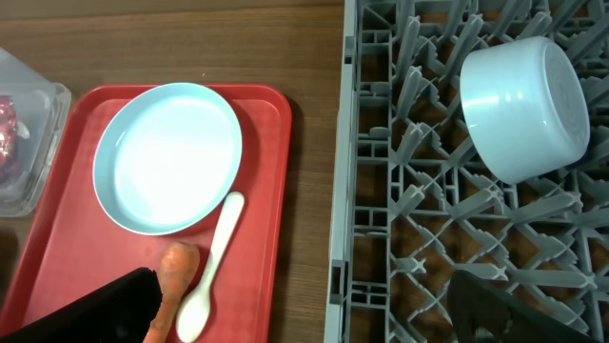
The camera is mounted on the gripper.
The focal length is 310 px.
Aligning the TCP with the carrot requires a shift to the left.
Aligning the TCP with the red tray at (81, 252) requires a shift to the left.
The carrot has a depth from the camera of 12 inches.
For the fingertips to be even with the red tray, the arm must advance 8 inches.
